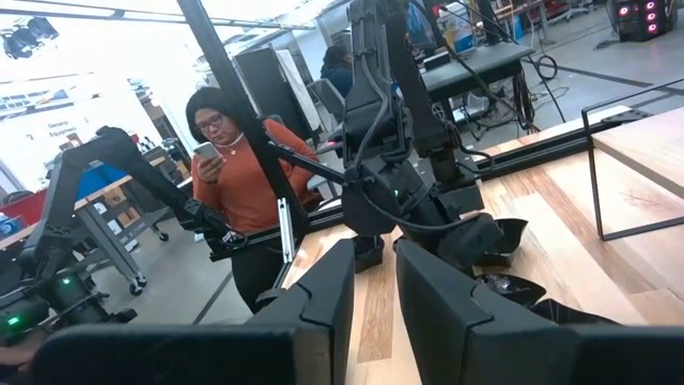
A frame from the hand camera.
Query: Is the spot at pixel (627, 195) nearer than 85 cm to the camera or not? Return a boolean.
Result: True
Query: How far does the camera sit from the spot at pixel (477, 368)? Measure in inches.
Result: 2.2 in.
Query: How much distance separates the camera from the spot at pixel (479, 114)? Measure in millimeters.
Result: 3243 mm.
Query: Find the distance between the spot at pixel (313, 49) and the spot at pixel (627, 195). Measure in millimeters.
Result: 5023 mm.
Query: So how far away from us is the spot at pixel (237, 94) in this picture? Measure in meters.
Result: 0.702 m.
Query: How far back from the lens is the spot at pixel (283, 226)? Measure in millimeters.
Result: 764 mm.
